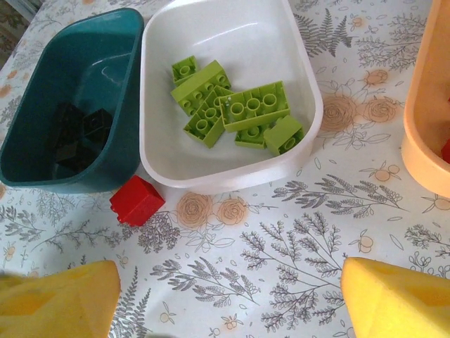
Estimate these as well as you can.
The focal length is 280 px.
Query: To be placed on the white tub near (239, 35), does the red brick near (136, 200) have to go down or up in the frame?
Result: Up.
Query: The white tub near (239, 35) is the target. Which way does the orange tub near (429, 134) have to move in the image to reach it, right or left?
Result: Left.
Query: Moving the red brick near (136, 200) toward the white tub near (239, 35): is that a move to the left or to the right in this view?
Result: Right.
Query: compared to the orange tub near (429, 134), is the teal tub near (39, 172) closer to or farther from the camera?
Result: Farther.
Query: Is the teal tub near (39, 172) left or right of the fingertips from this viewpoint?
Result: Left.
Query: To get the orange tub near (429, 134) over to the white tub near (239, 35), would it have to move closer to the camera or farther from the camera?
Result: Farther.
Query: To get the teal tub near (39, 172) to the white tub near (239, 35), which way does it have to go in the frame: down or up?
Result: Up.
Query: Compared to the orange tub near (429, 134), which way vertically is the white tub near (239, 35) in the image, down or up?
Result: Up.
